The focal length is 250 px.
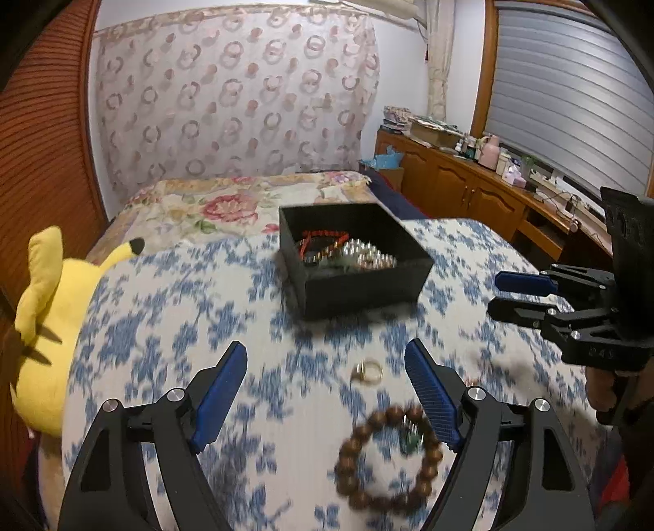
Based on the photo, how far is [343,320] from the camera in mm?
235

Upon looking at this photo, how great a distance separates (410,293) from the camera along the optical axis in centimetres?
24.9

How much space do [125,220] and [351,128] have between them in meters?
1.852

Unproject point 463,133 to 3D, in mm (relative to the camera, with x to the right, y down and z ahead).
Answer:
(1103, -1165, 1562)

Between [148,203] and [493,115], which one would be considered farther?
[493,115]

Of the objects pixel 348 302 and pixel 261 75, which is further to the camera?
pixel 261 75

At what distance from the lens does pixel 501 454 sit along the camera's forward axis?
0.131 m

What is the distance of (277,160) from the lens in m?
1.897

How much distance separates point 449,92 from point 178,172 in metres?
2.367

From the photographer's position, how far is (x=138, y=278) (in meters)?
0.246

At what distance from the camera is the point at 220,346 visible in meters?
0.198

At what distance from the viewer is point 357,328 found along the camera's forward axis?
0.230 meters

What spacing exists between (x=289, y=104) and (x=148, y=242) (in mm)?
1572

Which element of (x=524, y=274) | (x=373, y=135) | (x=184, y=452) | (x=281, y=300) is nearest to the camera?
(x=184, y=452)

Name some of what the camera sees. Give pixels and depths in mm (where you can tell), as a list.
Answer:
- bead bracelet (388, 457)
- blue-flowered bedspread (285, 408): 165 mm

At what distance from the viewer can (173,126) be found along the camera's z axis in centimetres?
137.2

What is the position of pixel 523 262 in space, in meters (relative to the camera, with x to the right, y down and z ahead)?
(0.365, -0.028, 0.361)
